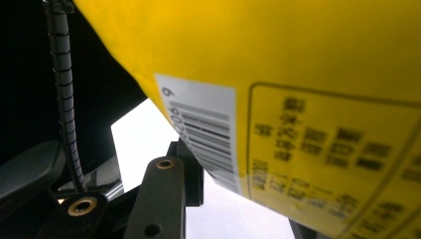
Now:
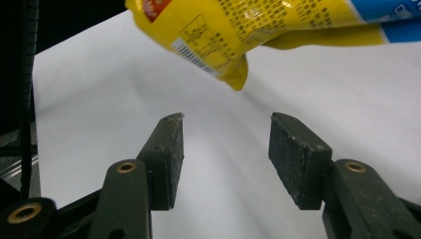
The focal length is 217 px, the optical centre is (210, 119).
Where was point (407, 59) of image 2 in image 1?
out of view
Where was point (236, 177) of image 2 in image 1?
out of view
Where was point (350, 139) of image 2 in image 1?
out of view
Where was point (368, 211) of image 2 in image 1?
on the gripper
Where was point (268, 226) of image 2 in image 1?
out of view
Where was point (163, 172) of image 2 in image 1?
on the gripper
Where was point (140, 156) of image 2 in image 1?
on the gripper
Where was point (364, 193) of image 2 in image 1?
on the gripper
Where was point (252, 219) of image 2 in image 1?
out of view
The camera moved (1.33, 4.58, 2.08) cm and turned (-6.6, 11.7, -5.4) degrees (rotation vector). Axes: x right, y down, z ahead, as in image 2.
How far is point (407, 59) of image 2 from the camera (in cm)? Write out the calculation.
In image 1: out of view, so can't triangulate
Depth by eye ~ 18.6 cm
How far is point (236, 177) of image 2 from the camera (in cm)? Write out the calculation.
In image 1: out of view, so can't triangulate
Depth by eye ~ 15.8 cm
